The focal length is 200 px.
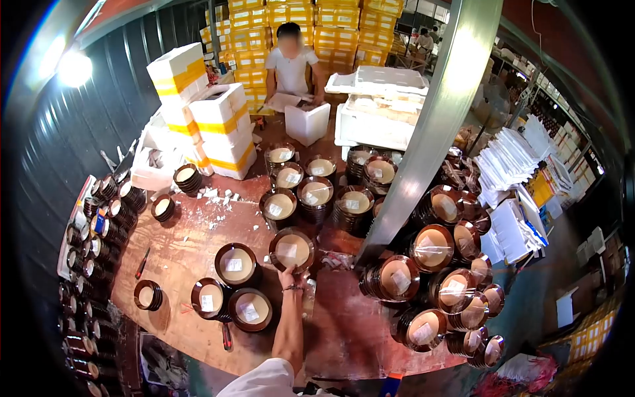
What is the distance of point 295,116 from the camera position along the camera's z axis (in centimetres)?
121.1

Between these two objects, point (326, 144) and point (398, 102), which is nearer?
point (398, 102)

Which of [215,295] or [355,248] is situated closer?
[215,295]

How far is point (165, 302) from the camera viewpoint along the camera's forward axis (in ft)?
2.26

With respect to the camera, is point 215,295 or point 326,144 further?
point 326,144

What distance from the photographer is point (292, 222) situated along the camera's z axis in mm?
914

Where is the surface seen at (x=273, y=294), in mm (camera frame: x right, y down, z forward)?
(-236, 410, 798)

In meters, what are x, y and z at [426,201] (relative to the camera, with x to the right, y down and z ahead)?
(0.375, 0.005, 0.711)

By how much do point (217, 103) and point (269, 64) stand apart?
2.904ft

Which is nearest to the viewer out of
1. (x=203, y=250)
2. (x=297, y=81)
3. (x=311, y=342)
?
(x=311, y=342)

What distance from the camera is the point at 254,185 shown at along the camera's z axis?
1.17 m

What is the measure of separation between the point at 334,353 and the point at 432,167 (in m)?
0.79

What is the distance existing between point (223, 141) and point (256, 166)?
34.4 centimetres

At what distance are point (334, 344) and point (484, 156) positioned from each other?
2139 millimetres

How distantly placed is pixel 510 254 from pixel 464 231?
1.50 m

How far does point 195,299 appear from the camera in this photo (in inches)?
23.39

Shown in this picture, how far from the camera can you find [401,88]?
881mm

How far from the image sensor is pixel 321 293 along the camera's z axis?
32.08 inches

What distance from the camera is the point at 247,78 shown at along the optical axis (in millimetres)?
1879

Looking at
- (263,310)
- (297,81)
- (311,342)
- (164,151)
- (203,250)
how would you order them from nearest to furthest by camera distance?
(263,310) → (311,342) → (203,250) → (164,151) → (297,81)

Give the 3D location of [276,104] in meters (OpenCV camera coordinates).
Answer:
(-0.401, -0.754, 1.445)

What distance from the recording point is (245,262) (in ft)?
2.42

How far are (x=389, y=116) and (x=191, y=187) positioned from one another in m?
1.24
